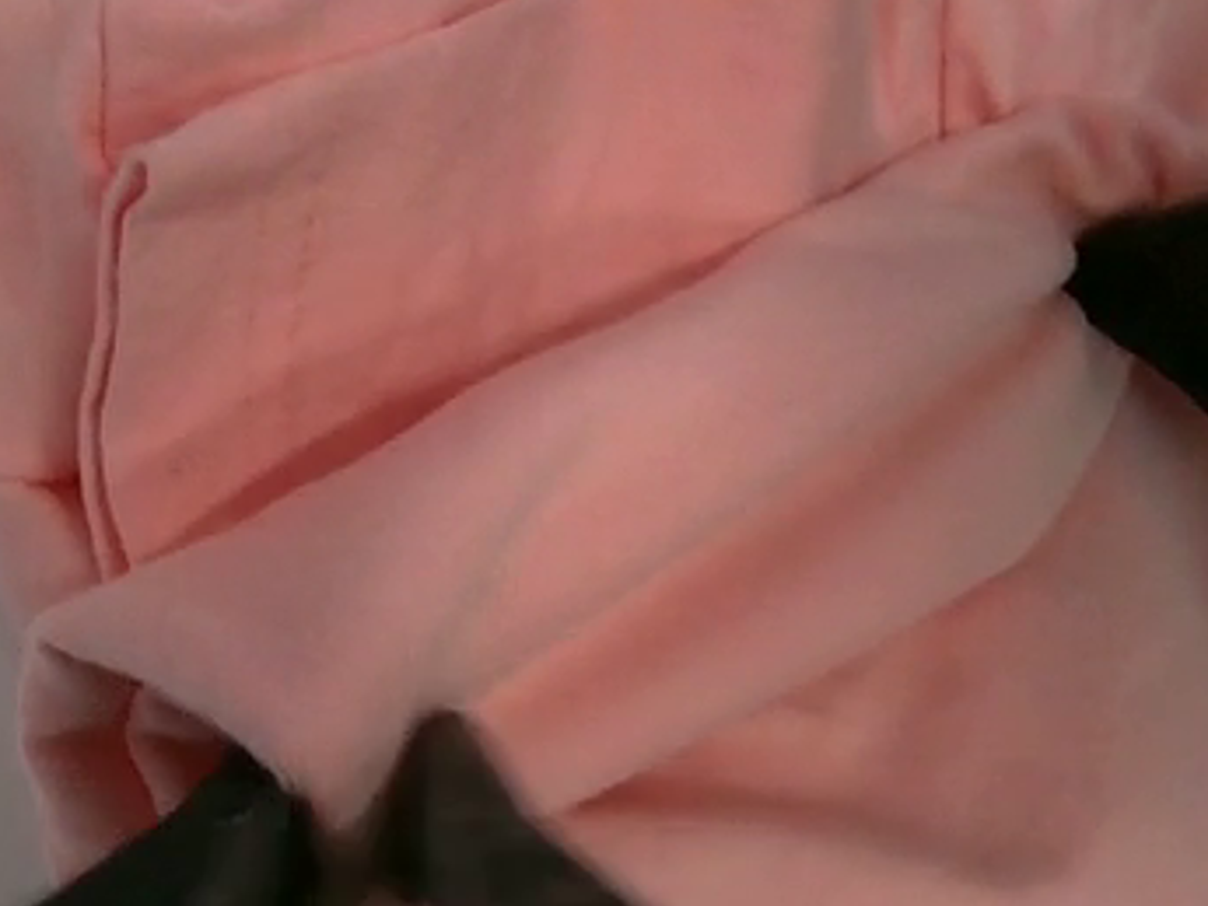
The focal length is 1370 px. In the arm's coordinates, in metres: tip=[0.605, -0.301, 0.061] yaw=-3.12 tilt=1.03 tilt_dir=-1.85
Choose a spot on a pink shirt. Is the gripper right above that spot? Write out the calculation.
Pink shirt: pixel (467, 183)
Spot straight below the gripper: (254, 710)
Offset right in the image ~ 0.015 m
Offset up in the image ~ 0.064 m
Image right, in the arm's axes = (cos(yaw), sin(yaw)) = (cos(-3.12), sin(-3.12)) = (-1.000, -0.022)
Image up, in the arm's axes = (-sin(yaw), cos(yaw)) = (0.022, -1.000)
Move = offset right * image right + offset up * image up = 0.015 * (-1.000, -0.022) + 0.064 * (0.022, -1.000) = (-0.014, -0.064) m
Goal = tip + move = (0.605, -0.301) + (-0.014, -0.064) = (0.591, -0.365) m
Distance to move = sqrt((-0.014)**2 + (-0.064)**2) = 0.066 m
Lined up (within 0.02 m)? 0.066 >= 0.02, so no
